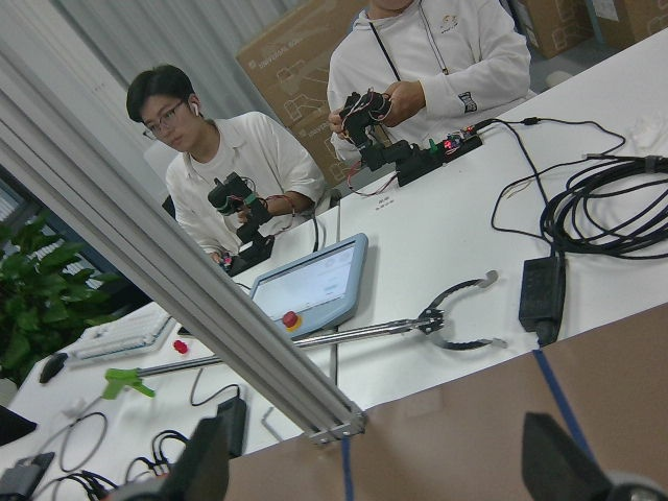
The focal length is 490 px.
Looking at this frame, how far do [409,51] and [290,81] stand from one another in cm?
155.6

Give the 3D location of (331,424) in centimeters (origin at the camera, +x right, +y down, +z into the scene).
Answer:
(-0.6, 19.8, 55.3)

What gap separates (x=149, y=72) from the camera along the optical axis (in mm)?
1313

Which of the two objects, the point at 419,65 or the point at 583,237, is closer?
the point at 583,237

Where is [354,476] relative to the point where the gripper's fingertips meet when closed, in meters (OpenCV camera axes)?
(0.008, 0.189, 0.369)

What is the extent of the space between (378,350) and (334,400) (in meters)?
0.234

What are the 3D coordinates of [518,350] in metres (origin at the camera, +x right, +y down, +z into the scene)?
(0.232, 0.127, 0.620)

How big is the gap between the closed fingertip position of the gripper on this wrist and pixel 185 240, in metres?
0.311

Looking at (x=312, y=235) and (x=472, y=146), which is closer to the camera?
(x=472, y=146)

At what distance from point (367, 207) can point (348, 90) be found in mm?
464

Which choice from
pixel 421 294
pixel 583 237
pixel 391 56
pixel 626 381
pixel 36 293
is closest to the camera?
pixel 626 381

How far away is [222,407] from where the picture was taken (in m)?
0.827

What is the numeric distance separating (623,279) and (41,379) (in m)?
1.516

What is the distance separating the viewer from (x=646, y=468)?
1.270 feet

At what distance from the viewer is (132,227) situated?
403 mm

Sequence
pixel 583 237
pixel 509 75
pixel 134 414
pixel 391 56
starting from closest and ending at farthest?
pixel 583 237, pixel 134 414, pixel 509 75, pixel 391 56

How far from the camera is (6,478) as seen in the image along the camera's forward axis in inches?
42.75

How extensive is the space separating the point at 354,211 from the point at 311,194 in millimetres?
360

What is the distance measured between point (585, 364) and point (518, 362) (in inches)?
2.59

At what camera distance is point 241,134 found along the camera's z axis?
58.34 inches

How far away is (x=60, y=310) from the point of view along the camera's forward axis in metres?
2.622

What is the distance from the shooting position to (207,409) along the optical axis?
896 millimetres

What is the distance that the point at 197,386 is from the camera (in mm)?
963

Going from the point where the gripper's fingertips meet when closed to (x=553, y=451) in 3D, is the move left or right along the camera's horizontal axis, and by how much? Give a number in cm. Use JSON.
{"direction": "right", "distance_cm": 4.4}

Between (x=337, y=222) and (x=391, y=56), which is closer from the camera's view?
(x=337, y=222)

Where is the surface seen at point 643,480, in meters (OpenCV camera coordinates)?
(0.244, 0.183, 0.382)

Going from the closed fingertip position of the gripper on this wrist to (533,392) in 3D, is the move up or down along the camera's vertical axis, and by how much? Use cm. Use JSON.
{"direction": "down", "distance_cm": 8.5}
